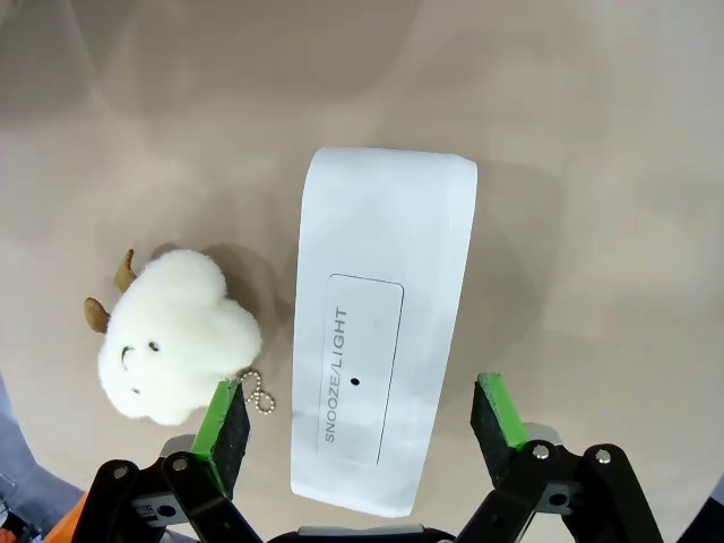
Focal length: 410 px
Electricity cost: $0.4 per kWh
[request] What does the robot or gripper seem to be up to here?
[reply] It seems to be reaching toward the items on the surface, perhaps to pick one up.
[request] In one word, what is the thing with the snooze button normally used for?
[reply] Timekeeping
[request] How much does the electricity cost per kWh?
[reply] The electricity costs $0.4 per kWh.
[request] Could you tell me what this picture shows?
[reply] A white device with a labelled button and a fluffy white plush toy with brown feet or horns lie on a beige surface, with a black and green gripper at the bottom edge.
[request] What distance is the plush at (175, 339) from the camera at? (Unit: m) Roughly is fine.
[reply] 0.16 metres
